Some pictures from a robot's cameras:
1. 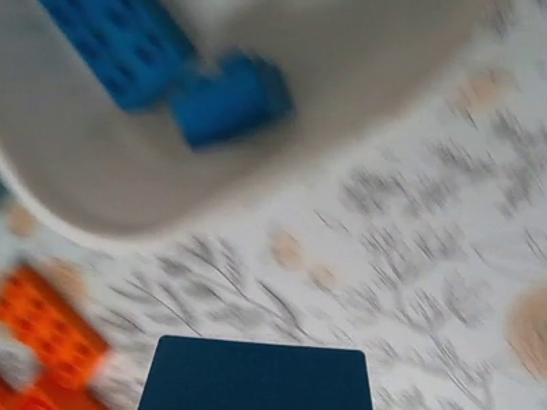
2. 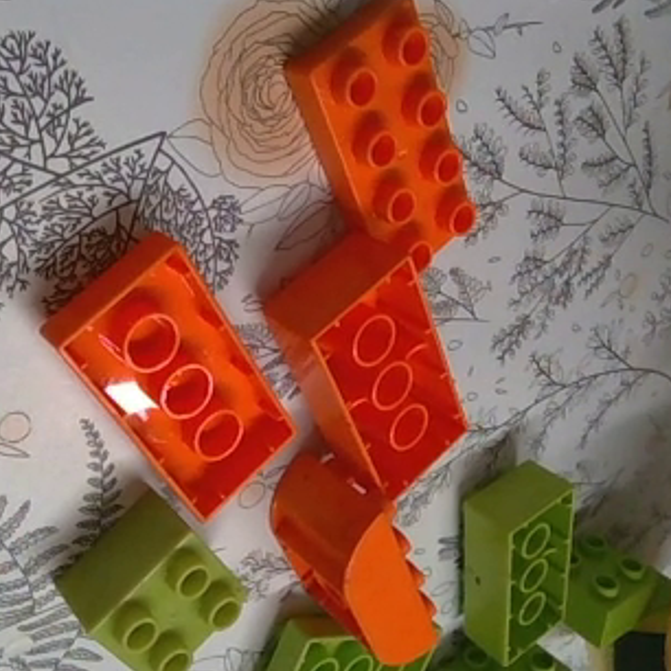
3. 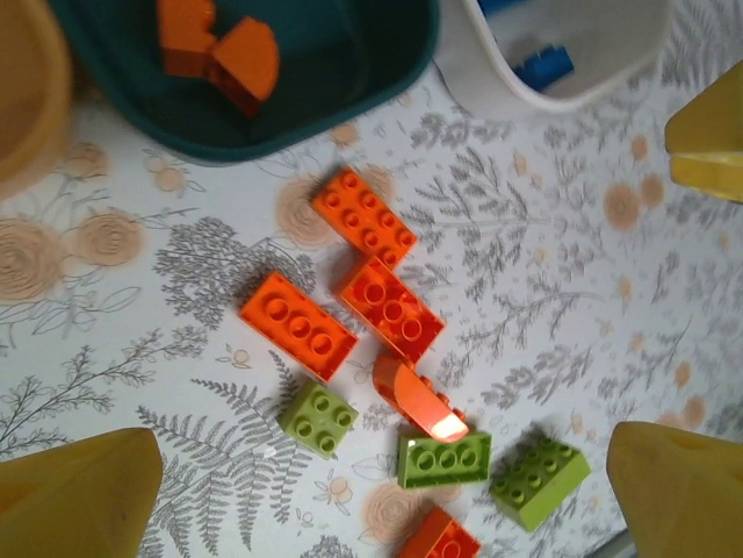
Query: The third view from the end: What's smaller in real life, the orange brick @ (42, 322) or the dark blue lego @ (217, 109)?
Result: The dark blue lego
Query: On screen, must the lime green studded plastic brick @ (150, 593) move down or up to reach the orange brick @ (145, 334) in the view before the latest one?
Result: Up
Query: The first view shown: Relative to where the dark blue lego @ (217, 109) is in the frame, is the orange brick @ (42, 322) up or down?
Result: Down
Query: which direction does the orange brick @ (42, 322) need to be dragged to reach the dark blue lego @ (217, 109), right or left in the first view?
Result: Right
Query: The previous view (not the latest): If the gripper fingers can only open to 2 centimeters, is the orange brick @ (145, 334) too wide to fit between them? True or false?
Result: True
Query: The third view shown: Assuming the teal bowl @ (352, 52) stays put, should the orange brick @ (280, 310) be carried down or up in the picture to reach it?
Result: Up
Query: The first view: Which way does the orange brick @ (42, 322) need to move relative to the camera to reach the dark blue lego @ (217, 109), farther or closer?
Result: Closer
